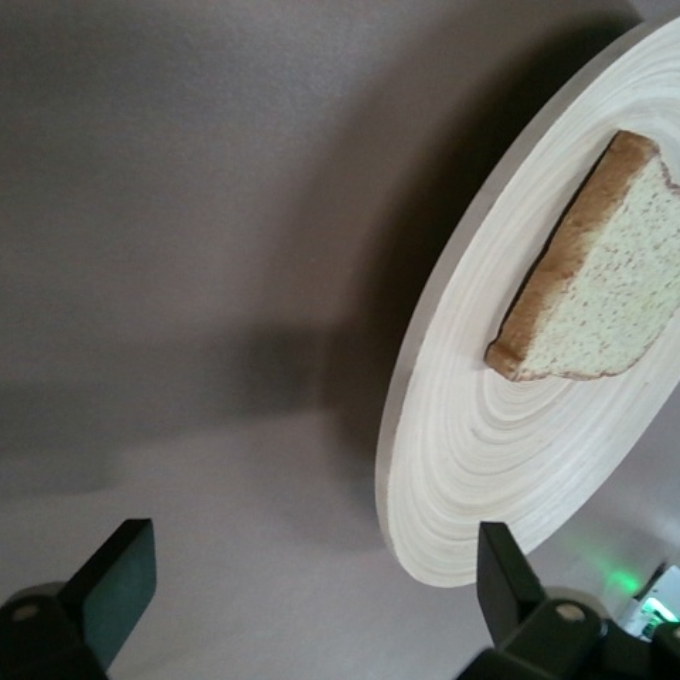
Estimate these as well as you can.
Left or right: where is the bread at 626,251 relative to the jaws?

Right

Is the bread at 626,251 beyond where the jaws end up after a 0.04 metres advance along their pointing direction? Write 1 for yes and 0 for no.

1

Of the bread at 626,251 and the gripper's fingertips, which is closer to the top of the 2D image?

The bread at 626,251

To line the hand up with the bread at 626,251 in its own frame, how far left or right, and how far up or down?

0.143 metres right and 0.099 metres up

